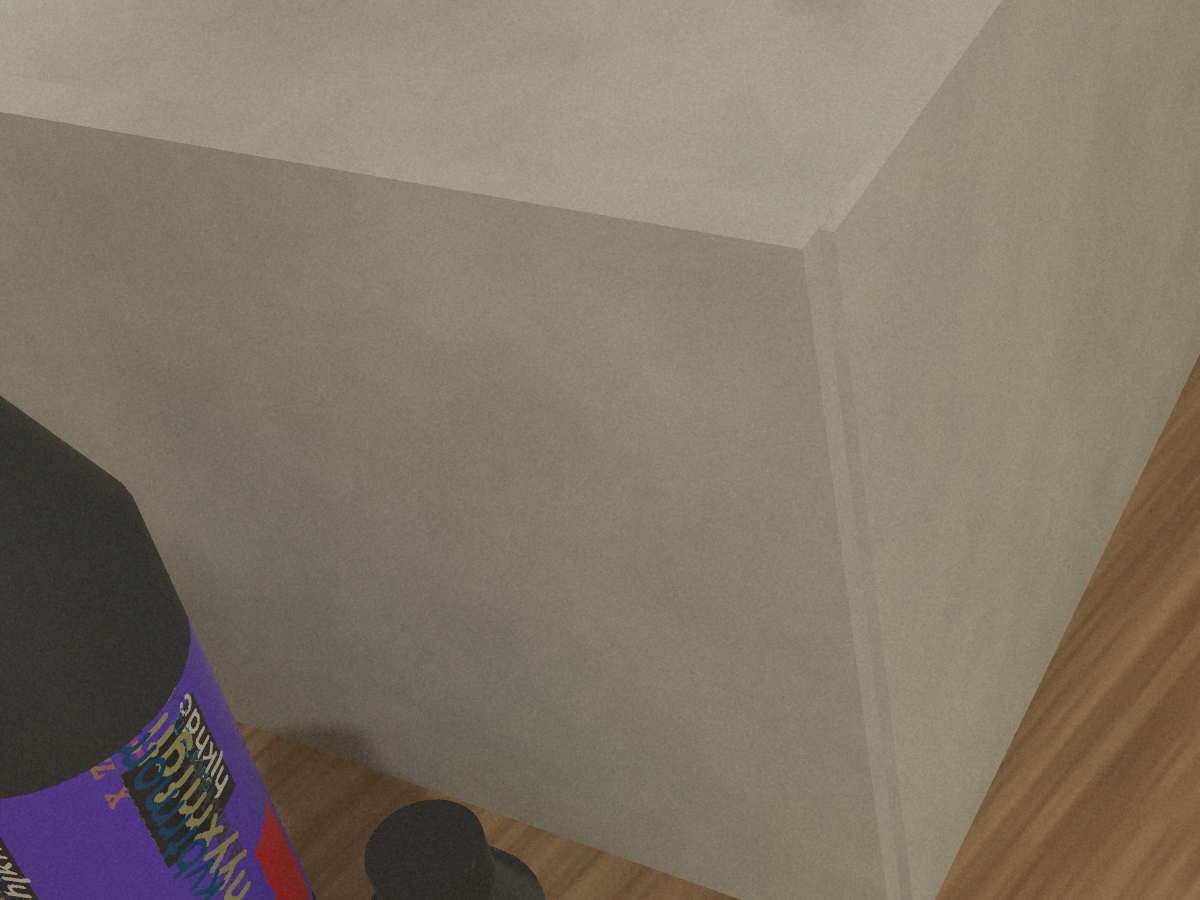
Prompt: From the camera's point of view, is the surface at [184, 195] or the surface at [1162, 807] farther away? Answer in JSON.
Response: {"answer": "surface at [1162, 807]"}

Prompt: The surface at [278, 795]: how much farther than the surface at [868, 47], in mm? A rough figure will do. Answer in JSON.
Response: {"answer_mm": 186}

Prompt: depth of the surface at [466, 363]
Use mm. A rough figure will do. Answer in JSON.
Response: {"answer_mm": 456}

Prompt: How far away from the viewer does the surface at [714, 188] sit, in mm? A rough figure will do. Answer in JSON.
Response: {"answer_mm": 400}

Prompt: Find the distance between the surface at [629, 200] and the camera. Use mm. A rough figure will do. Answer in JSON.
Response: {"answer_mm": 402}

